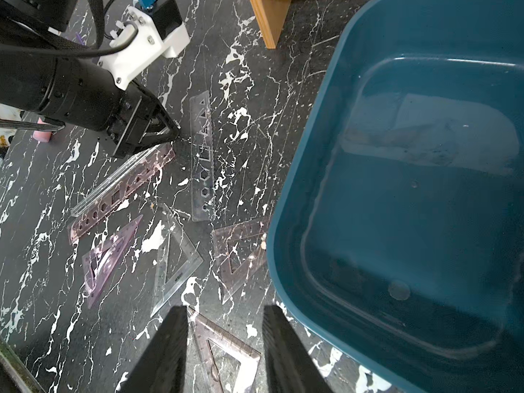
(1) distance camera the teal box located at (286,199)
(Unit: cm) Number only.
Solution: 17.8
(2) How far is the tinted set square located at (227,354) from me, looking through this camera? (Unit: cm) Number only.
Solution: 23.1
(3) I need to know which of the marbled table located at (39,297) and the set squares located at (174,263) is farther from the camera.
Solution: marbled table
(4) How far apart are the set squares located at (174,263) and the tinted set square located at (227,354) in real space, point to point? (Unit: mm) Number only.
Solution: 101
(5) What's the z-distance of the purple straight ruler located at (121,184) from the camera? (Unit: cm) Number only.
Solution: 35.3
